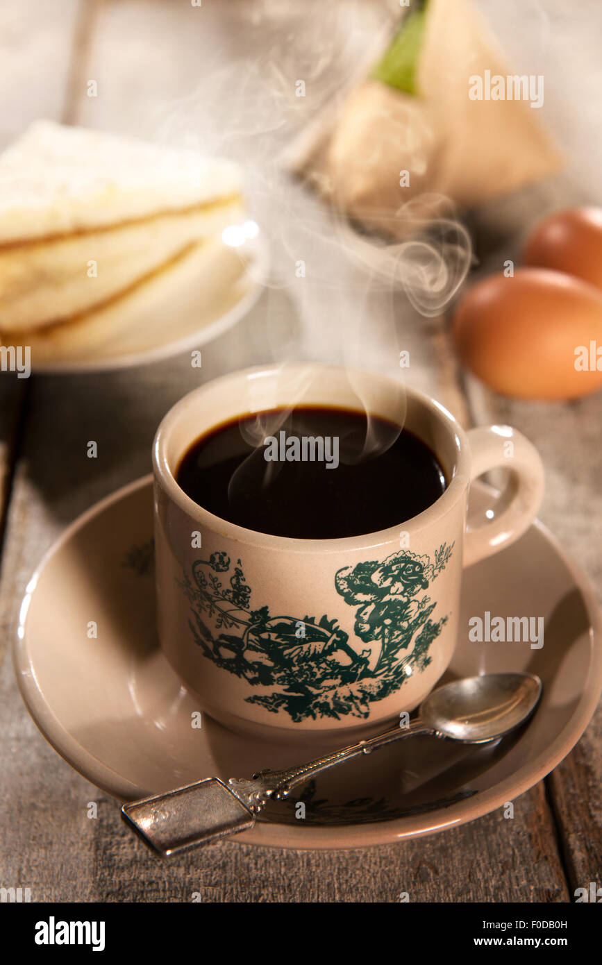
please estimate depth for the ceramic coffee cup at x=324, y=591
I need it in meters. It's 0.293 meters away.
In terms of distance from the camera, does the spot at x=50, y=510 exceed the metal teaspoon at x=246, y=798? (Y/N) Y
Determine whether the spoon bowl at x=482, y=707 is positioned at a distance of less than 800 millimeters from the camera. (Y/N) Y
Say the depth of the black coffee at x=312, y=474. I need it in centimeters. The depth is 32.8 centimeters.
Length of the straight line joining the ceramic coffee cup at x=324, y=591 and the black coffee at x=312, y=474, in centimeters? 4.5 centimeters or so.
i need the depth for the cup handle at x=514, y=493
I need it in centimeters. Looks like 34.3 centimeters.
